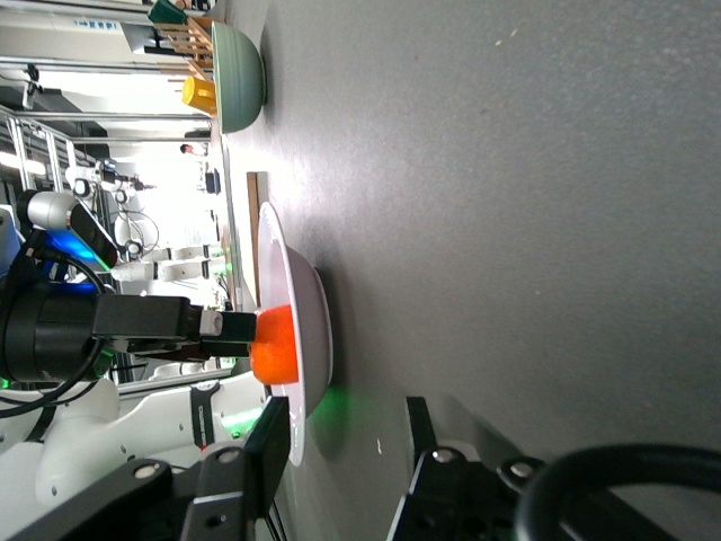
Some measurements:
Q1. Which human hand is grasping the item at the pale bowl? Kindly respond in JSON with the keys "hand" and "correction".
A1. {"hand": null, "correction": "The item is grasped by a black robotic gripper, not by a human hand."}

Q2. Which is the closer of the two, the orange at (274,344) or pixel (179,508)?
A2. pixel (179,508)

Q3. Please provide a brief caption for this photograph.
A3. Robotic gripper holding an orange object at a bowl

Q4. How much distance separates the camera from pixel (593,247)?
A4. 4.0 inches

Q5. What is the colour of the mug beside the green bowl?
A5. The mug is yellow.

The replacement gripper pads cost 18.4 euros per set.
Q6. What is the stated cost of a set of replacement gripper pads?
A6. 18.4 euros

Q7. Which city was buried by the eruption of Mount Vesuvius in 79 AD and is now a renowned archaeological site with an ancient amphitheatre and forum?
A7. The city was Pompeii.

